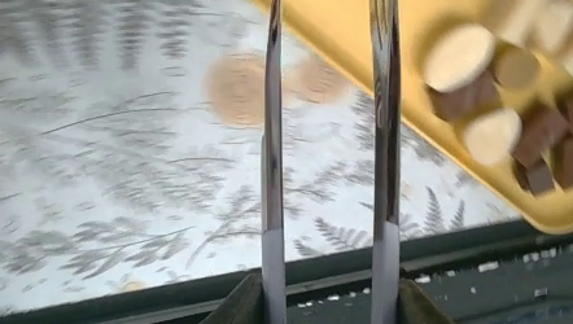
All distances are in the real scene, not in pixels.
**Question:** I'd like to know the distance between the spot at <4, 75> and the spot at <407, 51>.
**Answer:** 0.198 meters

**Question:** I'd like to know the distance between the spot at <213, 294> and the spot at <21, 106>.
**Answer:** 0.154 meters

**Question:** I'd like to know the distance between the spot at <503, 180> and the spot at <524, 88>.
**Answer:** 0.066 meters

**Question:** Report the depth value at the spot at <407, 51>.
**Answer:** 0.300 meters

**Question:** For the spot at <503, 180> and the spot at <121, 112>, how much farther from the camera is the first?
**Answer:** 0.050 meters

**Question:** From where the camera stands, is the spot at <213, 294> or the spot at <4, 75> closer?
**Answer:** the spot at <4, 75>

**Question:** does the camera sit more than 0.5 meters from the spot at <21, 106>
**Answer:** no

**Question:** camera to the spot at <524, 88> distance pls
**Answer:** 0.303 meters

